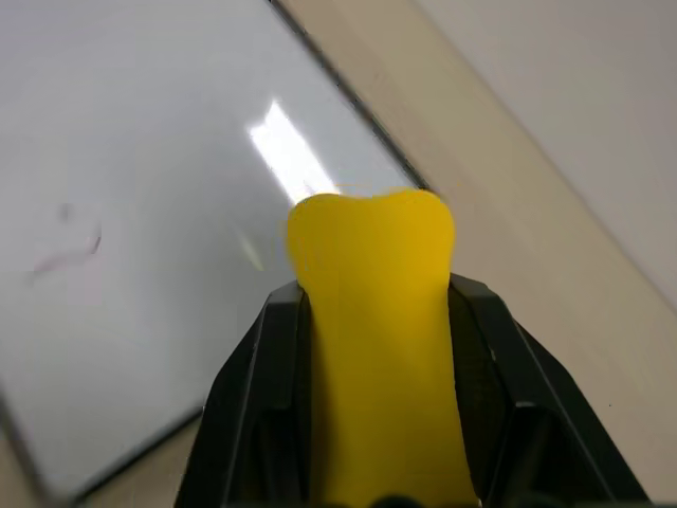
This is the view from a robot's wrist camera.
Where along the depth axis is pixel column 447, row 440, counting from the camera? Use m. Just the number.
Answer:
0.074
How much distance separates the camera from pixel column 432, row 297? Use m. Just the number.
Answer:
0.084
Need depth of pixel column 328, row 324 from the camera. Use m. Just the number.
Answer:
0.083
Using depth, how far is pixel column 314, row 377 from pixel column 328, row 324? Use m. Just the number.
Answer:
0.010
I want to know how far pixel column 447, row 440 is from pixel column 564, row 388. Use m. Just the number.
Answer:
0.023
